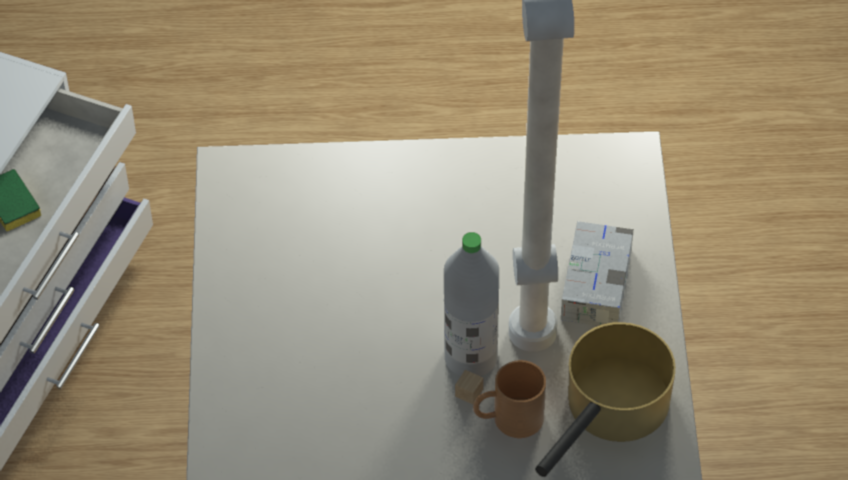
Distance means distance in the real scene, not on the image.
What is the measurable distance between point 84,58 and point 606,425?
2.000 metres

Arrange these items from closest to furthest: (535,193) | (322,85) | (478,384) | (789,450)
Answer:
(535,193) → (478,384) → (789,450) → (322,85)

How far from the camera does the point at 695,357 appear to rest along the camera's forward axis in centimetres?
483.8

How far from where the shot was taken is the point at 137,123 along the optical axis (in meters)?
5.239

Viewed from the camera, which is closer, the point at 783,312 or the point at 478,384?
the point at 478,384

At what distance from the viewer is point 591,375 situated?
3.912m

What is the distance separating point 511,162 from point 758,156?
3.670 feet

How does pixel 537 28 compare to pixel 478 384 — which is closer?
pixel 537 28

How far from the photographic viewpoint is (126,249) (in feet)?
15.839

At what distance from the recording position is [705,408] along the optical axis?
4.762 meters

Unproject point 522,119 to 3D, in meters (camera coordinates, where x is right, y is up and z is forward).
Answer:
(0.215, 0.263, 5.233)

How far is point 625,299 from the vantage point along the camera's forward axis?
401.1cm

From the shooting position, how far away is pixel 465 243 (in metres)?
3.694

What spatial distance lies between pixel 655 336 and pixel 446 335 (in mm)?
336

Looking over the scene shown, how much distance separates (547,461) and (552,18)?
737 millimetres

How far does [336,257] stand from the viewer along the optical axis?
160.34 inches

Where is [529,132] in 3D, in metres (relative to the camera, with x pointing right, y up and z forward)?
(0.155, 0.158, 3.530)
